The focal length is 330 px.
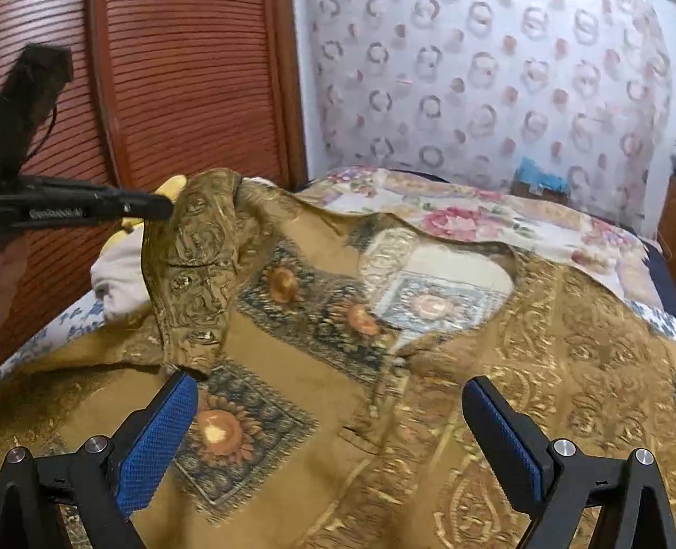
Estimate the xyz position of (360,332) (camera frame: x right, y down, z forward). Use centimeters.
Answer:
(1.6, 4.1, 23.0)

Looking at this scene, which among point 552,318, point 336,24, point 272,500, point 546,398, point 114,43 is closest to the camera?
point 272,500

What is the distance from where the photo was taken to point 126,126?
65.4 cm

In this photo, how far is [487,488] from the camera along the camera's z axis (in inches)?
5.41

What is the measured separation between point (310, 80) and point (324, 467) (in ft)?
7.47

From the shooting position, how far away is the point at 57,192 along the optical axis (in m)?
0.13

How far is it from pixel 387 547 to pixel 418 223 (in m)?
1.01

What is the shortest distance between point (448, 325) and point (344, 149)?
2077 mm

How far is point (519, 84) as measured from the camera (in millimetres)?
1402

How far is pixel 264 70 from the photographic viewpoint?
103.5cm

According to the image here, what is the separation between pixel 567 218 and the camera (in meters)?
1.02

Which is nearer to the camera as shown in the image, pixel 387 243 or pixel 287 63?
pixel 387 243

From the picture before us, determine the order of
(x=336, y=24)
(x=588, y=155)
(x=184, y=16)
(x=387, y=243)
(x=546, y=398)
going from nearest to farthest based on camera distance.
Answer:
(x=546, y=398) → (x=387, y=243) → (x=184, y=16) → (x=588, y=155) → (x=336, y=24)

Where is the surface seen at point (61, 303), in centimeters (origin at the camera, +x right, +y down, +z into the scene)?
(-70.7, 7.0, 61.9)

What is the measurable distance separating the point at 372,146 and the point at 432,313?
196.6cm

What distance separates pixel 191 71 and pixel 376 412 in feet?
3.34

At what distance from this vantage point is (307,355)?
0.745ft

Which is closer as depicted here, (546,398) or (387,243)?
(546,398)

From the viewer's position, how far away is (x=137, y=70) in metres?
0.62

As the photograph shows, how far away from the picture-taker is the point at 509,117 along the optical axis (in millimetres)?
1532

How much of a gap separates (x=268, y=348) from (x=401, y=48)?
198.6cm

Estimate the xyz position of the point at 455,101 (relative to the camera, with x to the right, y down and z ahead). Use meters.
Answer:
(0.687, -1.004, 1.630)

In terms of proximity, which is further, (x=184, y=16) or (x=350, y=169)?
(x=350, y=169)
